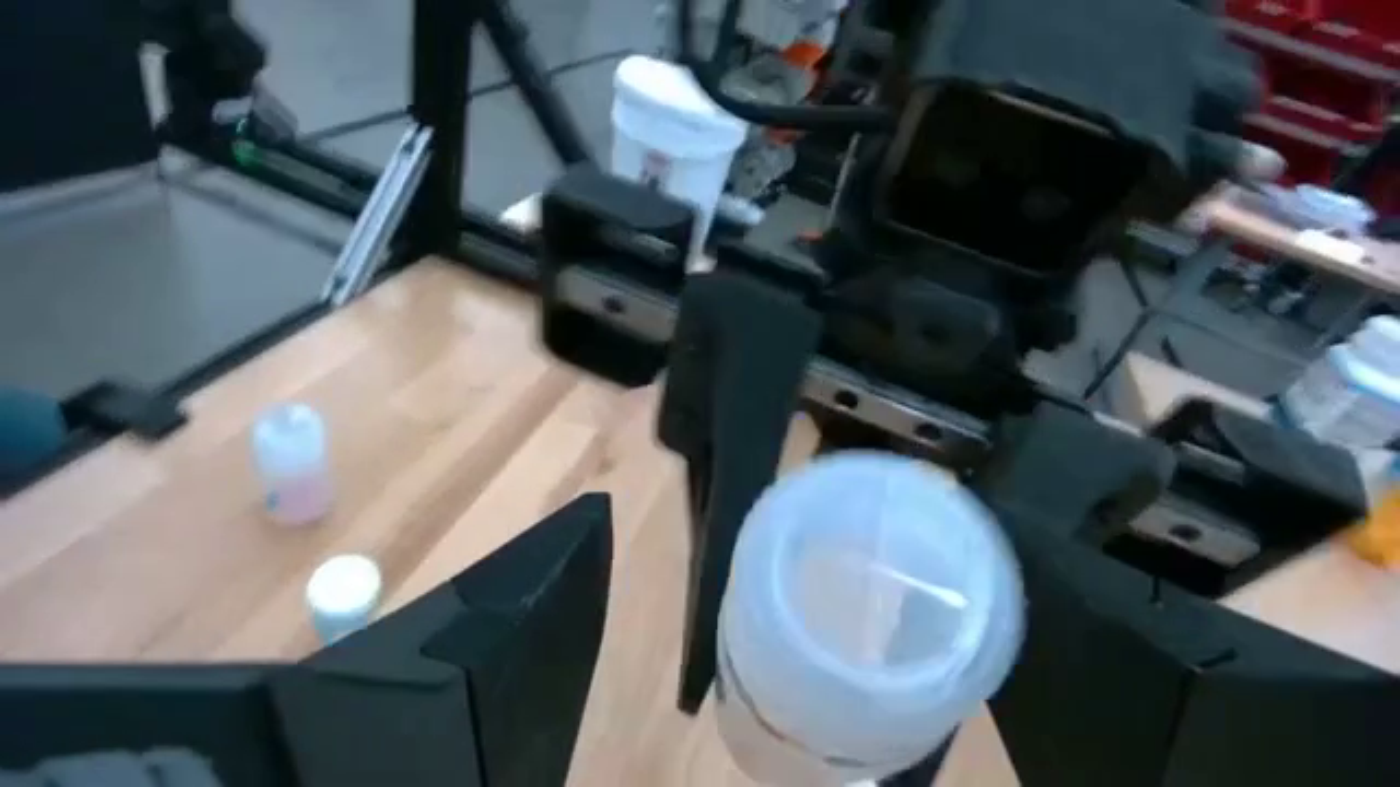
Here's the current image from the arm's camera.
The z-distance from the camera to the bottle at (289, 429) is 34.1 cm.
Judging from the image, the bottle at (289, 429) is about 6.2 cm long.
